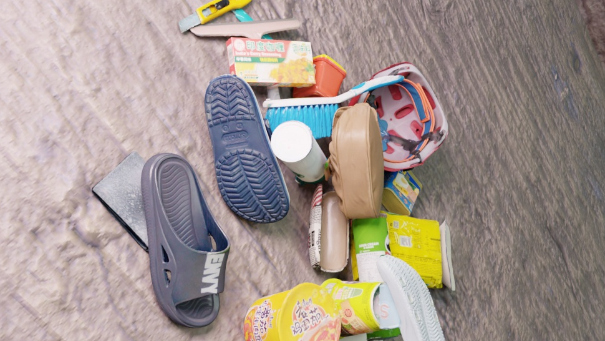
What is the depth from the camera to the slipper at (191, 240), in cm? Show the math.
Opposite edges: (178, 155), (196, 327)
Actual size parallel to the image plane ≈ 25.3 cm
Apparent size = √((196 - 178)² + (327 - 155)²) = 173 px
Focal length ≈ 570 px
Distance from the camera = focal length · actual size / apparent size = 570 · 25.3 / 173 = 83.4 cm
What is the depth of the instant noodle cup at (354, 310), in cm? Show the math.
Opposite edges: (320, 284), (380, 284)
Actual size parallel to the image plane ≈ 10.5 cm
Apparent size = 380 - 320 = 60 px
Distance from the camera = focal length · actual size / apparent size = 570 · 10.5 / 60 = 99.8 cm
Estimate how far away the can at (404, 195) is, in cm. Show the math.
Opposite edges: (402, 170), (402, 215)
Actual size parallel to the image plane ≈ 9.8 cm
Apparent size = 215 - 170 = 45 px
Distance from the camera = focal length · actual size / apparent size = 570 · 9.8 / 45 = 124.1 cm
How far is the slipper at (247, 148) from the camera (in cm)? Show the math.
Opposite edges: (217, 77), (264, 223)
Actual size parallel to the image plane ≈ 25.6 cm
Apparent size = √((264 - 217)² + (223 - 77)²) = 153 px
Distance from the camera = focal length · actual size / apparent size = 570 · 25.6 / 153 = 95.4 cm
